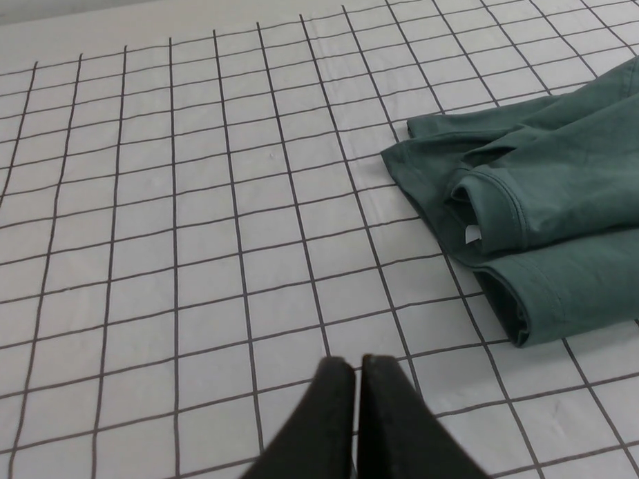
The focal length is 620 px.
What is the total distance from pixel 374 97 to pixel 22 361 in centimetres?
35.5

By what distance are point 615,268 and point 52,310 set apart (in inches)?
14.60

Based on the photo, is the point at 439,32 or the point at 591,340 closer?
the point at 591,340

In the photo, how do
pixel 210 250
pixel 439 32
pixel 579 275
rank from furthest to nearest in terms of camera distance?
pixel 439 32
pixel 210 250
pixel 579 275

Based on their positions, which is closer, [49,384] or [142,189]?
[49,384]

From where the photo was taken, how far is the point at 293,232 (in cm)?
46.8

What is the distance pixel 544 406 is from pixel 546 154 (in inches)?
7.39

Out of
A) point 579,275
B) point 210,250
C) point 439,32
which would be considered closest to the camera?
point 579,275

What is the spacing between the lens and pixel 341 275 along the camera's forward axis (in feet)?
1.43

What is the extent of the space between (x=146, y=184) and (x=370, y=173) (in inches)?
7.34

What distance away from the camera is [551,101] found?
518 mm

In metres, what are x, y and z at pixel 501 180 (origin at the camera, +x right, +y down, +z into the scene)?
(0.121, -0.039, 0.412)

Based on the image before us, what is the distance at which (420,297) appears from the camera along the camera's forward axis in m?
0.41

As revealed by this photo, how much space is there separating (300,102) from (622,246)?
1.044 feet

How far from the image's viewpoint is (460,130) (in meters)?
0.49

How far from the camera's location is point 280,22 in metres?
0.68

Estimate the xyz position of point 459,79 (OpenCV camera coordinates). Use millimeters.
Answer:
(129, -148, 572)

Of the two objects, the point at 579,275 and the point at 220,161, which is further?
the point at 220,161

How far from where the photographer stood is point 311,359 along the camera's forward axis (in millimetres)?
391

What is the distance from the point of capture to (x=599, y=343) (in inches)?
14.68

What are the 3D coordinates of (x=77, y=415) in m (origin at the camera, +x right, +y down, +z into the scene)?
(-0.147, 0.108, 0.387)

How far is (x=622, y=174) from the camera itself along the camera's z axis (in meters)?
0.41

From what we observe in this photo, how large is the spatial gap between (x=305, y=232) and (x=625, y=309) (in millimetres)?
223
